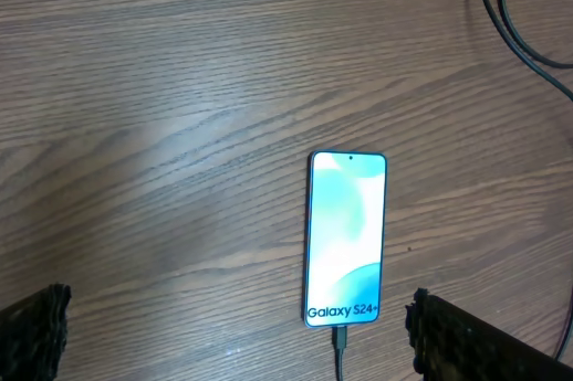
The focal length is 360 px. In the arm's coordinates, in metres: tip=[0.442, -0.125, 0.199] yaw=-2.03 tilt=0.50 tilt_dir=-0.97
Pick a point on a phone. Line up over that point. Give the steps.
Phone: at (347, 172)
Where the gripper would land: (177, 218)
Error right in the picture ≈ 0.149 m
Error up in the picture ≈ 0.039 m
Picture right, in the arm's axes = (cos(yaw), sin(yaw)) = (cos(-2.03), sin(-2.03)) = (-0.443, -0.896)
Picture up, in the arm's axes = (-sin(yaw), cos(yaw)) = (0.896, -0.443)
Move = error right · picture right + error up · picture up = 0.149 · (-0.443, -0.896) + 0.039 · (0.896, -0.443) = (-0.031, -0.151) m
New position = tip + move = (0.442, -0.125) + (-0.031, -0.151) = (0.411, -0.276) m
Distance to move = √((-0.031)² + (-0.151)²) = 0.154 m
Lined up before moving (within 0.02 m)? 0.154 ≥ 0.02, so no
